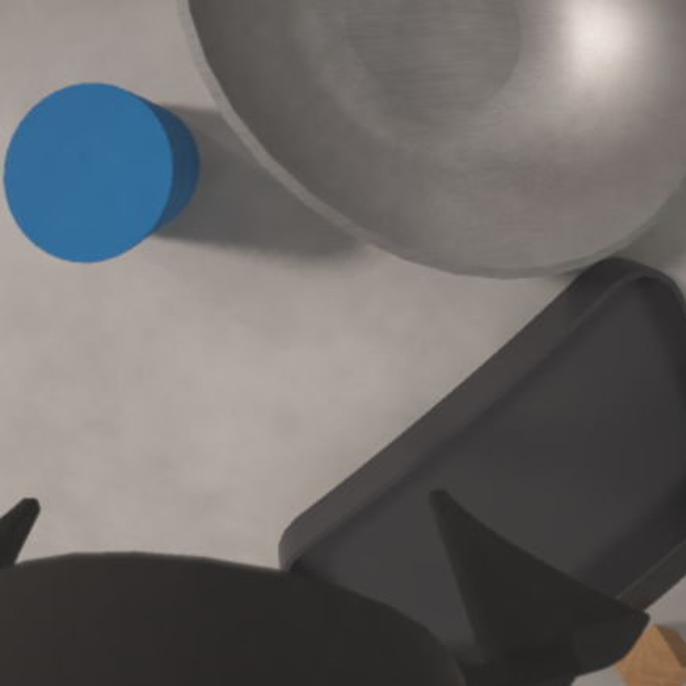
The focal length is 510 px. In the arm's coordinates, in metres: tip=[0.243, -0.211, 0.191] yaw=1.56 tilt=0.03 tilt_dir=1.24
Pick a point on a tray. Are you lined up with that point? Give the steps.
Tray: at (541, 457)
Where the gripper would land: (241, 350)
Gap right in the picture ≈ 0.145 m
Gap up in the picture ≈ -0.062 m
Picture right, in the arm's axes = (cos(yaw), sin(yaw)) = (cos(1.56), sin(1.56)) = (0.011, 1.000)
Picture up, in the arm's axes = (-sin(yaw), cos(yaw)) = (-1.000, 0.011)
Move = gap right × picture right + gap up × picture up = 0.145 × (0.011, 1.000) + (-0.062) × (-1.000, 0.011) = (0.064, 0.144) m
New position = tip + move = (0.243, -0.211) + (0.064, 0.144) = (0.307, -0.067) m
Length of the move = √(0.064² + 0.144²) = 0.158 m
Lined up (within 0.02 m)? 0.158 ≥ 0.02, so no
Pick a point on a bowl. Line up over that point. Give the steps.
Bowl: at (470, 117)
Where the gripper would land: (241, 350)
Gap right in the picture ≈ 0.089 m
Gap up in the picture ≈ 0.092 m
Picture right, in the arm's axes = (cos(yaw), sin(yaw)) = (cos(1.56), sin(1.56)) = (0.011, 1.000)
Picture up, in the arm's axes = (-sin(yaw), cos(yaw)) = (-1.000, 0.011)
Move = gap right × picture right + gap up × picture up = 0.089 × (0.011, 1.000) + 0.092 × (-1.000, 0.011) = (-0.091, 0.090) m
New position = tip + move = (0.243, -0.211) + (-0.091, 0.090) = (0.152, -0.121) m
Length of the move = √((-0.091)² + 0.090²) = 0.128 m
Lined up before moving (within 0.02 m)? 0.128 ≥ 0.02, so no
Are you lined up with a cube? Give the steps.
Cube: at (656, 666)
Where the gripper would land: (241, 350)
Gap right in the picture ≈ 0.321 m
Gap up in the picture ≈ -0.282 m
Picture right, in the arm's axes = (cos(yaw), sin(yaw)) = (cos(1.56), sin(1.56)) = (0.011, 1.000)
Picture up, in the arm's axes = (-sin(yaw), cos(yaw)) = (-1.000, 0.011)
Move = gap right × picture right + gap up × picture up = 0.321 × (0.011, 1.000) + (-0.282) × (-1.000, 0.011) = (0.286, 0.318) m
New position = tip + move = (0.243, -0.211) + (0.286, 0.318) = (0.529, 0.107) m
Length of the move = √(0.286² + 0.318²) = 0.428 m
Lined up (within 0.02 m)? 0.428 ≥ 0.02, so no
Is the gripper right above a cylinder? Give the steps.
Cylinder: at (97, 171)
Where the gripper would land: (241, 350)
Gap right in the picture ≈ -0.033 m
Gap up in the picture ≈ 0.076 m
Picture right, in the arm's axes = (cos(yaw), sin(yaw)) = (cos(1.56), sin(1.56)) = (0.011, 1.000)
Picture up, in the arm's axes = (-sin(yaw), cos(yaw)) = (-1.000, 0.011)
Move = gap right × picture right + gap up × picture up = -0.033 × (0.011, 1.000) + 0.076 × (-1.000, 0.011) = (-0.076, -0.032) m
New position = tip + move = (0.243, -0.211) + (-0.076, -0.032) = (0.167, -0.243) m
Length of the move = √((-0.076)² + (-0.032)²) = 0.082 m
Lined up (within 0.02 m)? 0.082 ≥ 0.02, so no
